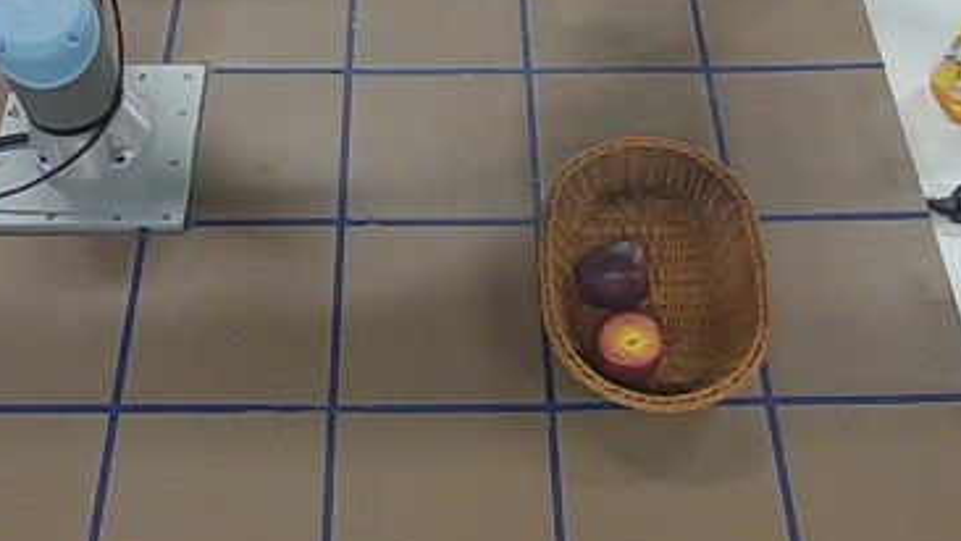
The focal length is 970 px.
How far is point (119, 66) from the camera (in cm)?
108.9
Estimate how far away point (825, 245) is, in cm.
115.8
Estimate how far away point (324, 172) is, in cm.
121.9
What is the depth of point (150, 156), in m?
1.202
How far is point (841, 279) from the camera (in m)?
1.137
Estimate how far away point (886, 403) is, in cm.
105.6
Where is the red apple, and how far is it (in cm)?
(631, 345), 100.9 cm
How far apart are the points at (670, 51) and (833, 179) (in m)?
0.277
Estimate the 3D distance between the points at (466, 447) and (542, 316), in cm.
17.4
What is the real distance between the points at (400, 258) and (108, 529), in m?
0.436
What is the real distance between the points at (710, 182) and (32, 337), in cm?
80.5
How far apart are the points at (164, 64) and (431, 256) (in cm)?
45.9
